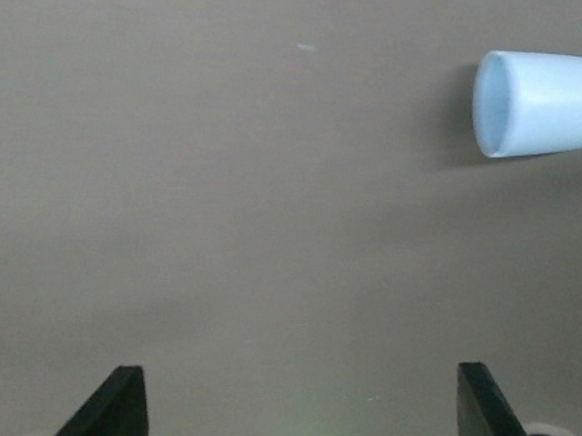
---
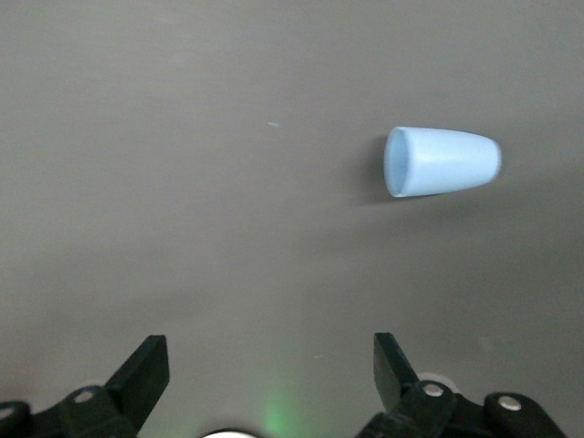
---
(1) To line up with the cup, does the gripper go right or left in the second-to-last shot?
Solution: Right
